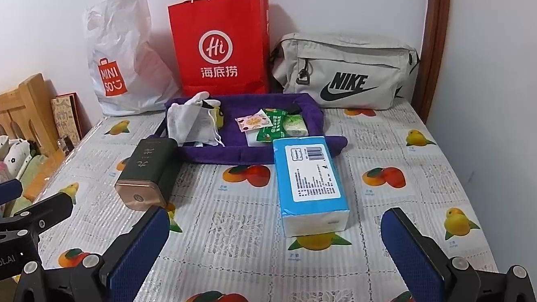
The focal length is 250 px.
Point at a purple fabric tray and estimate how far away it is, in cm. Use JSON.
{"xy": [254, 150], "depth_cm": 44.2}
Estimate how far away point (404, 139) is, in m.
0.510
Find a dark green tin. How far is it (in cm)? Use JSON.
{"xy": [147, 173], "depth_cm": 34.9}
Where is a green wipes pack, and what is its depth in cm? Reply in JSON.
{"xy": [297, 126], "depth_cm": 50.5}
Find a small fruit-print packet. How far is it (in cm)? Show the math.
Pixel: (252, 122)
Endpoints: (239, 127), (268, 117)
Apparent size = sqrt((268 - 239)^2 + (127 - 117)^2) = 31 px
Actual size ≈ 6.3 cm
Depth = focal length * actual size / apparent size = 250 * 6.3 / 31 = 50.8 cm
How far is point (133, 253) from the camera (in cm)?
7.4
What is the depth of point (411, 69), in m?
0.619
